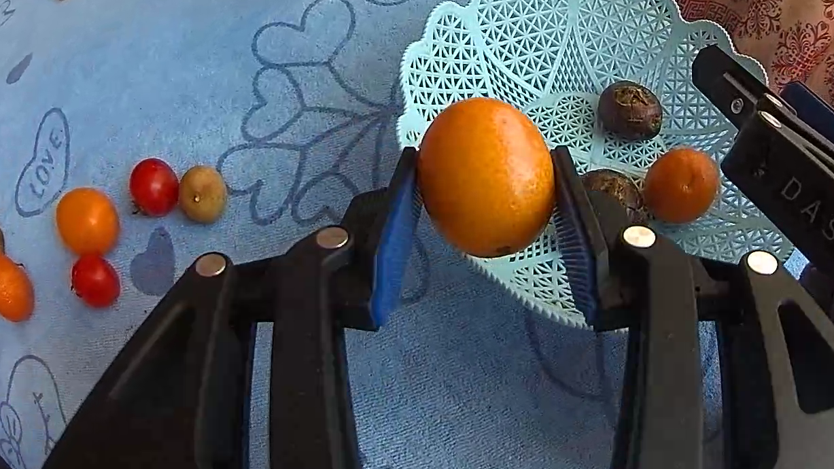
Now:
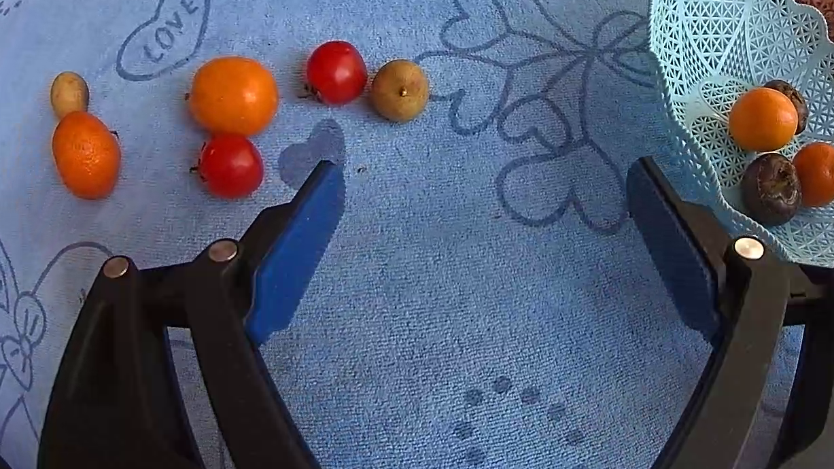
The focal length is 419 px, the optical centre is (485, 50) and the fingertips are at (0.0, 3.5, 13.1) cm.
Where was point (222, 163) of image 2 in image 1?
[87, 280]
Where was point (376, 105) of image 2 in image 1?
[186, 210]
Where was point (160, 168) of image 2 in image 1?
[57, 288]
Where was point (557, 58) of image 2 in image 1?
[350, 127]
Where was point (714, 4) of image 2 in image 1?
[526, 20]
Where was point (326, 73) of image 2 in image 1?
[144, 190]
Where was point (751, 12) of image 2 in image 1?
[579, 15]
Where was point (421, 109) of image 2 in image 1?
[223, 208]
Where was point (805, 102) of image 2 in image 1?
[663, 99]
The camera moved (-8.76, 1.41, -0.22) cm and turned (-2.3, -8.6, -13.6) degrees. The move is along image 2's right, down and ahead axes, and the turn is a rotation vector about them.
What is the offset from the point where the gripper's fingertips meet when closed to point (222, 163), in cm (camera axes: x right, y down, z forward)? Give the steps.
Same point in image 1: (87, 280)
Lens distortion: too large to triangulate
Depth ~ 13.5 cm
Right of the camera ~ -10.2 cm
Down from the camera ~ 4.4 cm
Offset = (right, down, depth) - fingertips = (-10.2, 4.4, 13.5) - (0.0, 3.5, 13.1) = (-10.2, 0.9, 0.4) cm
Between the fingers? no
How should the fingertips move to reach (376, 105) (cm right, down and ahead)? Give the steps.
Same point in image 1: (186, 210)
Lens distortion: too large to triangulate
Depth ~ 18.1 cm
Right of the camera ~ -4.9 cm
Down from the camera ~ 2.4 cm
Offset = (right, down, depth) - fingertips = (-4.9, 2.4, 18.1) - (0.0, 3.5, 13.1) = (-4.9, -1.1, 5.0) cm
Between the fingers? no
